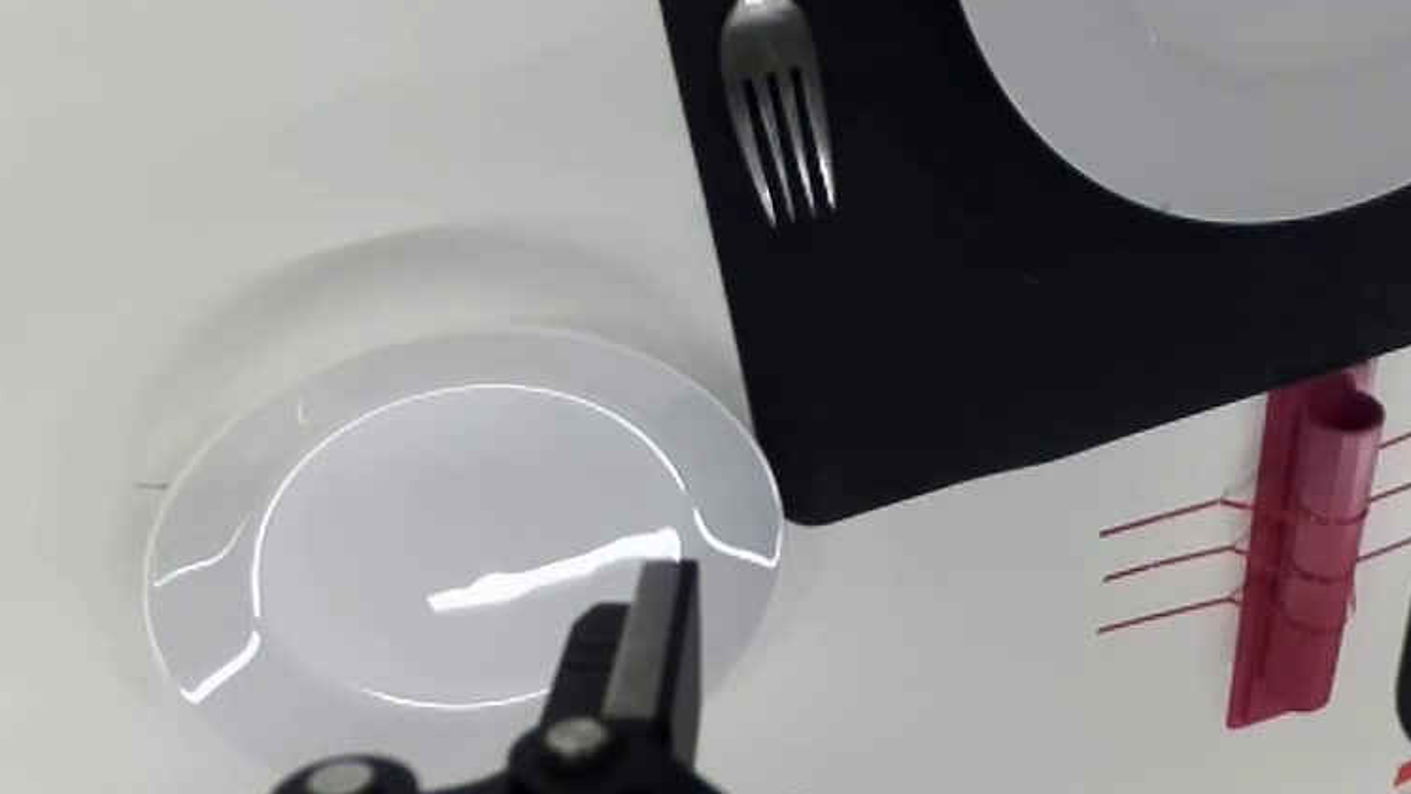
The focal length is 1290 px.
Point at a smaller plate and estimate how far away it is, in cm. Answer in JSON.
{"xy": [439, 500], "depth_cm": 38.7}
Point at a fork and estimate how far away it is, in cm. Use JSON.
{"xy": [765, 31], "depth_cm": 32.8}
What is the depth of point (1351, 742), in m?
0.62
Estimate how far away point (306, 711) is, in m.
0.41
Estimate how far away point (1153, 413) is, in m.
0.45
